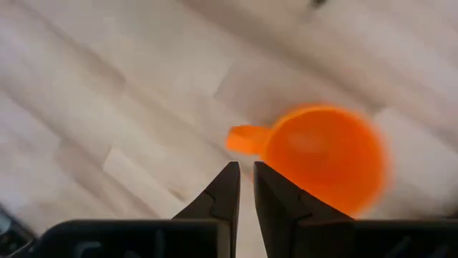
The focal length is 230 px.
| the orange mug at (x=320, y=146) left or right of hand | Right. |
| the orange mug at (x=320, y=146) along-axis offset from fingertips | 5.3 in. |
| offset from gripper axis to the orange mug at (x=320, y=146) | Right 3.5 in / down 1.9 in. |
